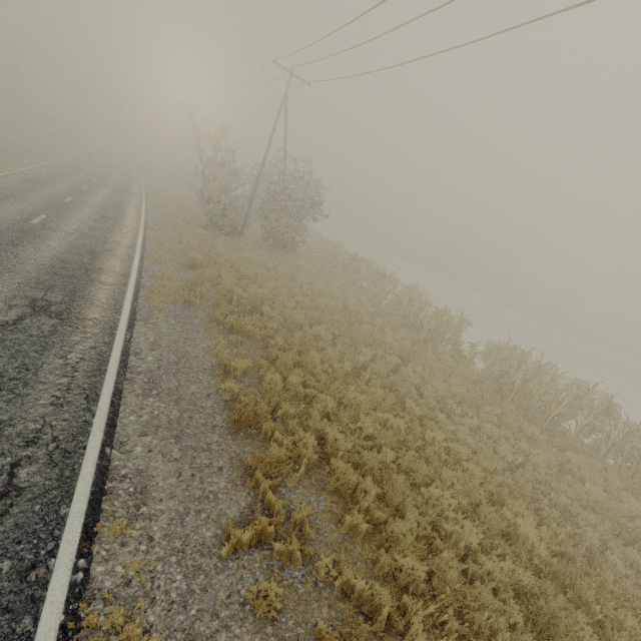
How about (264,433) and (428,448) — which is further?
(428,448)

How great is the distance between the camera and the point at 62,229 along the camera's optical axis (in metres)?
12.9

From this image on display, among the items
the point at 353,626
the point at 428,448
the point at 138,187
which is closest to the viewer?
the point at 353,626

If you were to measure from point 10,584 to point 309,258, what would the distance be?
75.6 feet

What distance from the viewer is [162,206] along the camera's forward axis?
1044 inches

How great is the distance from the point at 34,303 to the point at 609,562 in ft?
44.1

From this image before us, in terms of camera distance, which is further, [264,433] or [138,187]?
[138,187]

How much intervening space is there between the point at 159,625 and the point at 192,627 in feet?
1.13

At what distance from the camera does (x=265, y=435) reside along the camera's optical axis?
641cm

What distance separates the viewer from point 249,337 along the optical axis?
10367 millimetres

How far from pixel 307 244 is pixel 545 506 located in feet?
91.2

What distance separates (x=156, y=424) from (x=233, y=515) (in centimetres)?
225

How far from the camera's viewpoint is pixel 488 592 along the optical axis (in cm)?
482

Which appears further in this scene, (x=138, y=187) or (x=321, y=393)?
(x=138, y=187)

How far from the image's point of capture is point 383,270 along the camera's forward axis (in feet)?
76.7

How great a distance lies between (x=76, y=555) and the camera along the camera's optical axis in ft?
11.9

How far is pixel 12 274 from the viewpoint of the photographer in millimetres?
8461

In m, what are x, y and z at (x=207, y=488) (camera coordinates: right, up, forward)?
(-1.77, -2.64, 5.04)

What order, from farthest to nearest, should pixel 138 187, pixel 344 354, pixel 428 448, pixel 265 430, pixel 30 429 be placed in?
1. pixel 138 187
2. pixel 344 354
3. pixel 428 448
4. pixel 265 430
5. pixel 30 429

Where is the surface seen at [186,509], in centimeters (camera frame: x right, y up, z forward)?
(-193, -273, 463)

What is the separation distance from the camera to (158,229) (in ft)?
61.9

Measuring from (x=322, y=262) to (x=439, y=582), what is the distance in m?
22.8
